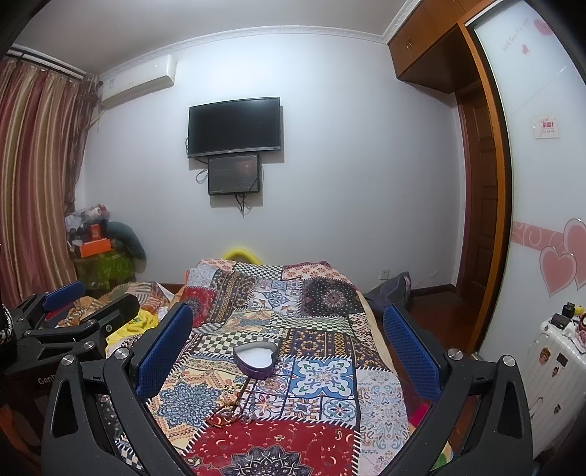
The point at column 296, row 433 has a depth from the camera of 0.24 m.
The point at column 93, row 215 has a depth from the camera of 1.37 m.
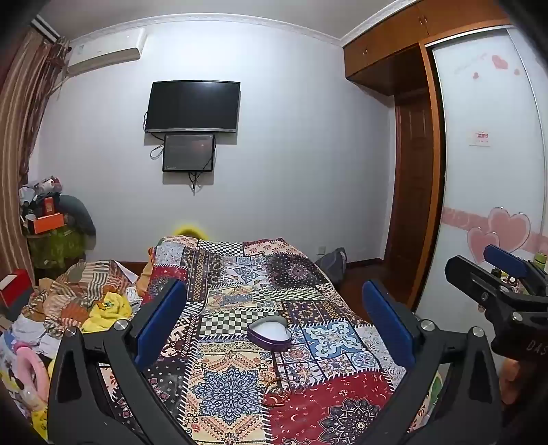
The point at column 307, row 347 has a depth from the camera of 0.41 m.
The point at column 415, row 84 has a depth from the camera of 1.39 m.
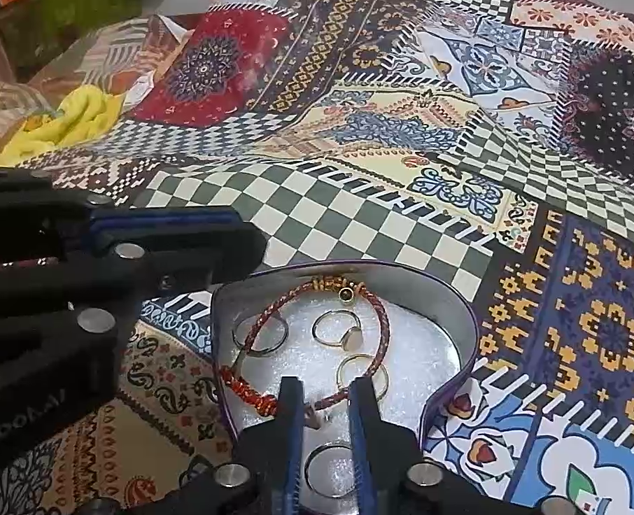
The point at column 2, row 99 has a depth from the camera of 0.76 m.
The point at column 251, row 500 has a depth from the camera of 0.07 m.
